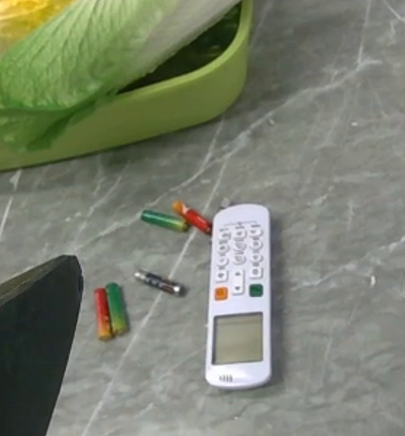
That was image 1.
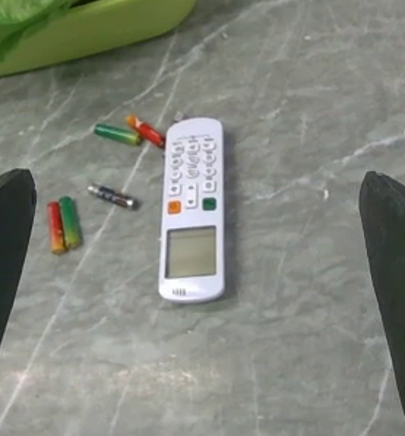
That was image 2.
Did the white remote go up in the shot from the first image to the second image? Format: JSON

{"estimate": "yes"}

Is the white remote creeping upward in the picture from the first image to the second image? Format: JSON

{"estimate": "yes"}

